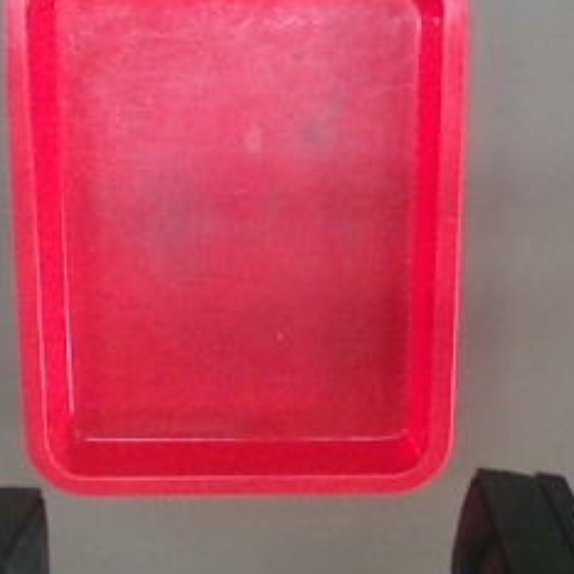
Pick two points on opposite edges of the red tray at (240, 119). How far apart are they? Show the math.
Physical size ≈ 26.3 cm
Edge pixels: (16, 221), (459, 221)
Apparent size = 459 − 16 = 443 px
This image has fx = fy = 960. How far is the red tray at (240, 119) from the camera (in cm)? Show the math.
Depth = focal length × physical size ÷ apparent size = 960 × 26.3 ÷ 443 = 57.0 cm
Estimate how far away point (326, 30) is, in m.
0.573
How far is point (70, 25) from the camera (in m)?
0.567
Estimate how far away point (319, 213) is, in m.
0.592
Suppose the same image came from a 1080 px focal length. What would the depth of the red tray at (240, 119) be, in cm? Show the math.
Depth = focal length × physical size ÷ apparent size = 1080 × 26.3 ÷ 443 = 64.1 cm
